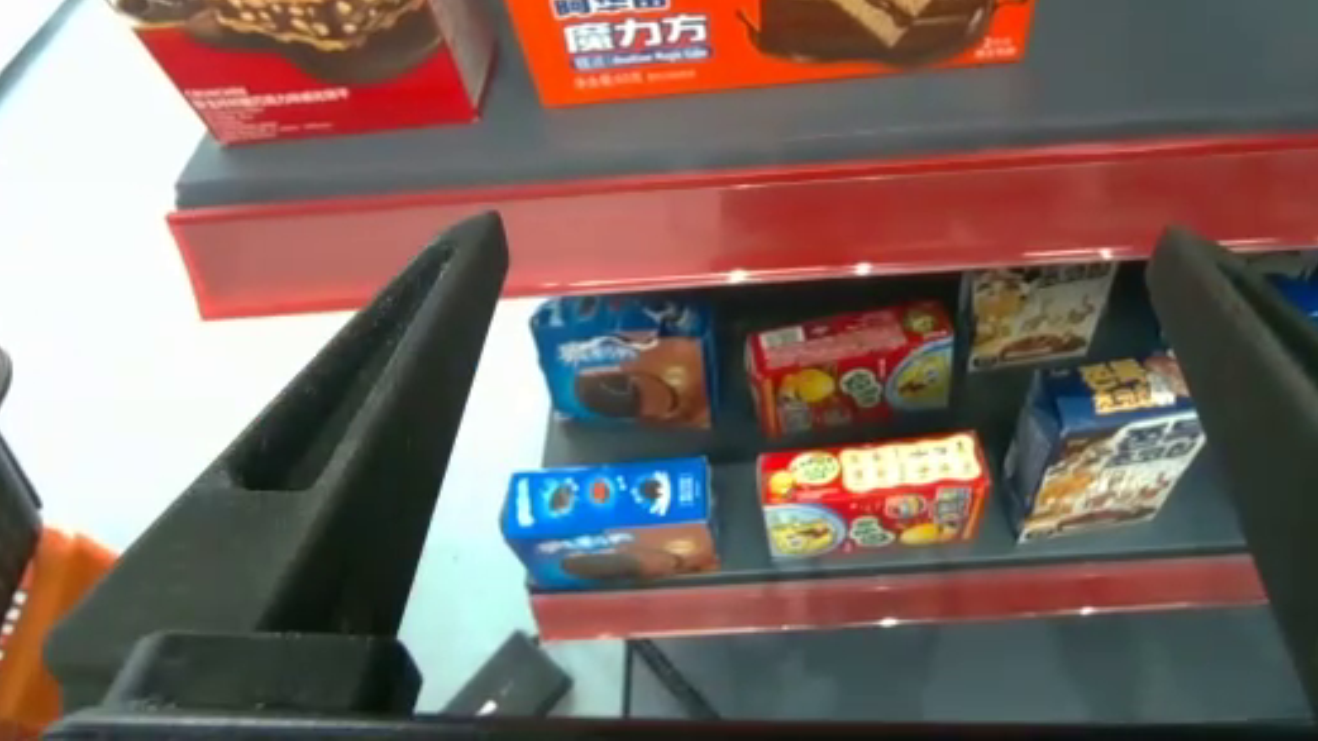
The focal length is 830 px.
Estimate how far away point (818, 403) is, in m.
0.597
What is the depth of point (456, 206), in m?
0.261
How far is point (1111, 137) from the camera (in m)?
0.261
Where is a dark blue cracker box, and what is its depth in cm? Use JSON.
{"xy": [605, 524], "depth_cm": 50.2}
